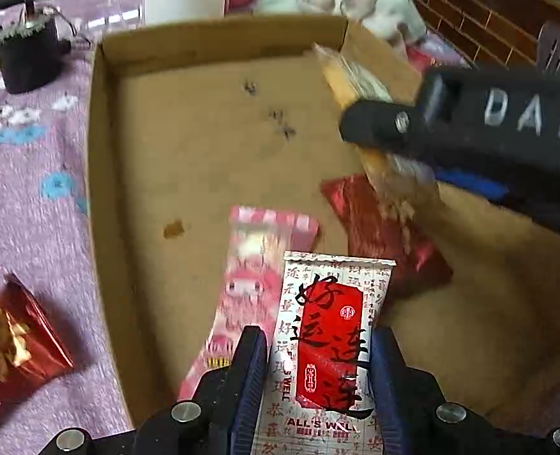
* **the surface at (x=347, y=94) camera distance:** 152 mm
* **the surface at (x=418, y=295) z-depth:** 174 mm
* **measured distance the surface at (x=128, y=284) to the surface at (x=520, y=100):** 155 mm
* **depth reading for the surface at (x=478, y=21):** 829 mm
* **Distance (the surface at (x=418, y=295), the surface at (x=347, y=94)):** 97 mm
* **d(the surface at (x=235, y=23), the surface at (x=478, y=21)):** 876 mm
